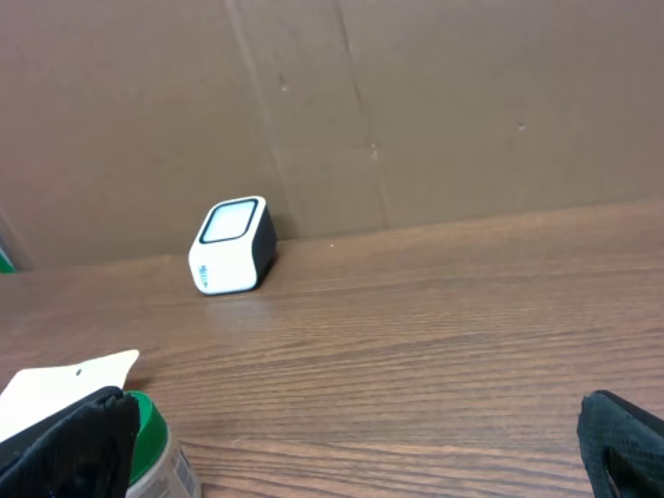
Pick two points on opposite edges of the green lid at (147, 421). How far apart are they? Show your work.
Actual span ≈ 4.4 cm
Endpoints: (147, 396), (148, 469)
Span in pixels = sqrt((148 - 147)^2 + (469 - 396)^2) = 73 px
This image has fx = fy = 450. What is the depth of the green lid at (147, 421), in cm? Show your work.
Depth = focal length * actual span / span in pixels = 450 * 4.4 / 73 = 27.1 cm
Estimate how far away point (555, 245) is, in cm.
50.6
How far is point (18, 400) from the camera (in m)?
0.432
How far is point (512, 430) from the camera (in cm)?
30.2
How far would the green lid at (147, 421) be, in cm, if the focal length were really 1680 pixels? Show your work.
Depth = focal length * actual span / span in pixels = 1680 * 4.4 / 73 = 101.3 cm
